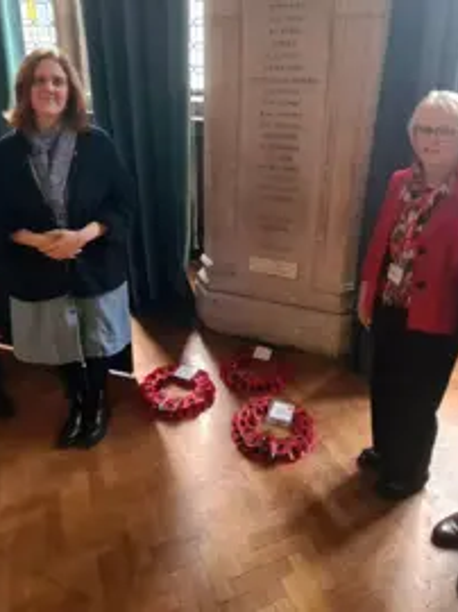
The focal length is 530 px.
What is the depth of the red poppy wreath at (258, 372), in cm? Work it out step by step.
Edges: (220, 373), (290, 373)
Physical span ≈ 35.2 cm
Span in the image = 290 − 220 = 70 px
Depth = focal length × physical span ÷ span in the image = 530 × 35.2 ÷ 70 = 266.5 cm
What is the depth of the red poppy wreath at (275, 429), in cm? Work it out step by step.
Edges: (231, 429), (315, 429)
Physical span ≈ 35.5 cm
Span in the image = 315 − 231 = 84 px
Depth = focal length × physical span ÷ span in the image = 530 × 35.5 ÷ 84 = 224.0 cm
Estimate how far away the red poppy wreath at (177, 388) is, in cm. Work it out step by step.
Edges: (139, 391), (216, 391)
Physical span ≈ 36.3 cm
Span in the image = 216 − 139 = 77 px
Depth = focal length × physical span ÷ span in the image = 530 × 36.3 ÷ 77 = 249.9 cm
